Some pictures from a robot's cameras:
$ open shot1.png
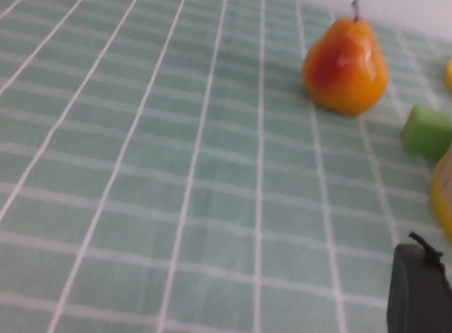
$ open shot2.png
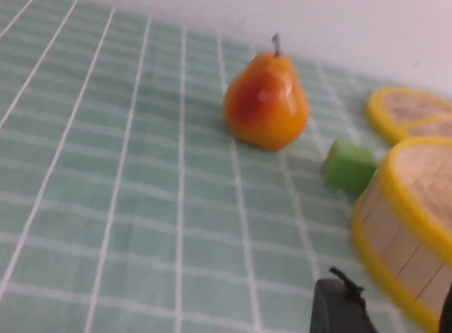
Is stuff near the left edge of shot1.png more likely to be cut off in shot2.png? Yes
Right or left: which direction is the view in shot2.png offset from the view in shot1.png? Right
